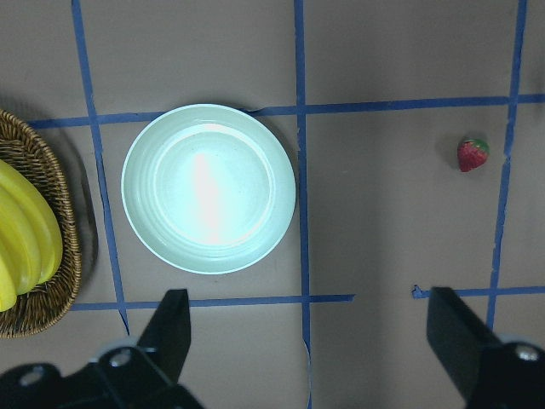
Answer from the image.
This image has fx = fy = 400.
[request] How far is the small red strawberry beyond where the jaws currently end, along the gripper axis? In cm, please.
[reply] 29.4
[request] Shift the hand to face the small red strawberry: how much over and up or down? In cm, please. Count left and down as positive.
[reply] [-19.5, -3.6]
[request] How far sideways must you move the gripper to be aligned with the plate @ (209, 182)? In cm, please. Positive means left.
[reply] +10.0
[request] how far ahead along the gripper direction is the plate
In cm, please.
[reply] 31.1
